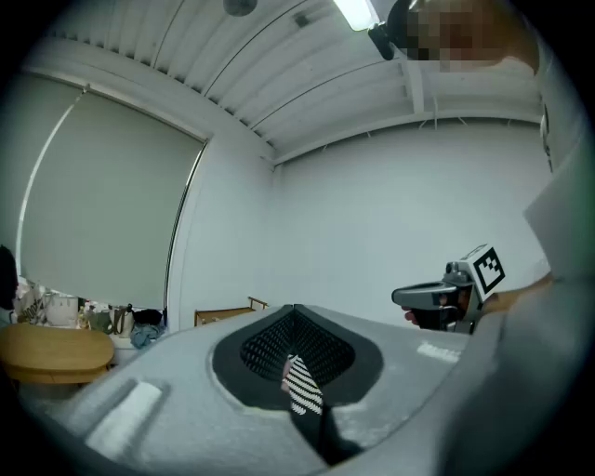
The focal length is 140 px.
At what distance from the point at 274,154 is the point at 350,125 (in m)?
1.207

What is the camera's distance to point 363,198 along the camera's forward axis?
51.93 inches

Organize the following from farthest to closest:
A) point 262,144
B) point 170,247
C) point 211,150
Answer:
1. point 262,144
2. point 211,150
3. point 170,247

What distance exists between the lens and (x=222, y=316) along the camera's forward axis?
1192 millimetres

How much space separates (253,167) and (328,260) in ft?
5.234

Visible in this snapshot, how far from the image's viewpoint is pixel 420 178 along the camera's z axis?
102.1 centimetres

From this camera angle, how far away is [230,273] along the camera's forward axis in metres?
1.511

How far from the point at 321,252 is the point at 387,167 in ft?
3.705

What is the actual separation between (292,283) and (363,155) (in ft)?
5.526

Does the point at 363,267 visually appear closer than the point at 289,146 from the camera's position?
Yes

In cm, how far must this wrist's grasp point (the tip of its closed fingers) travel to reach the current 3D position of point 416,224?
134.3

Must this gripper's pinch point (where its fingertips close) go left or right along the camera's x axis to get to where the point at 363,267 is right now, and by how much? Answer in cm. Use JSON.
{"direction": "right", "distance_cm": 58.7}

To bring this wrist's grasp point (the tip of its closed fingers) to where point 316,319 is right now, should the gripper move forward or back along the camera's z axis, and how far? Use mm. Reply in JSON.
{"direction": "back", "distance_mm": 28}

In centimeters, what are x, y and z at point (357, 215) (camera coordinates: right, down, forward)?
(59.5, -20.7, 132.2)

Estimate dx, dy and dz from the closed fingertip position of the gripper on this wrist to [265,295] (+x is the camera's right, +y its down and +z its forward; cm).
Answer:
(-42.2, 72.1, 163.8)

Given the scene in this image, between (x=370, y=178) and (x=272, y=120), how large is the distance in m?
1.424

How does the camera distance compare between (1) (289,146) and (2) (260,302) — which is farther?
(1) (289,146)

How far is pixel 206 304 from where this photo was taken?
4.125 feet

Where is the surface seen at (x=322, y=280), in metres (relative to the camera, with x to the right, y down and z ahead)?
(0.251, 0.443, 1.367)

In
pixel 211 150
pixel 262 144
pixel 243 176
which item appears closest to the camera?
pixel 211 150

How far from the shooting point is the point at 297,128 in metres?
1.634

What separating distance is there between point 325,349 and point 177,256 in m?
1.530

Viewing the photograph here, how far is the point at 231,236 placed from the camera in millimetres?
1558

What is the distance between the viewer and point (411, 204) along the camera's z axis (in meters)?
1.043

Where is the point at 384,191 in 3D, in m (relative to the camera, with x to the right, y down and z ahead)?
(0.845, -0.428, 1.209)

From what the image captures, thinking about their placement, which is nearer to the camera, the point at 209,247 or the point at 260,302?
the point at 209,247

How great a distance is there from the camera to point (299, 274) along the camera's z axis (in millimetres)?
1534
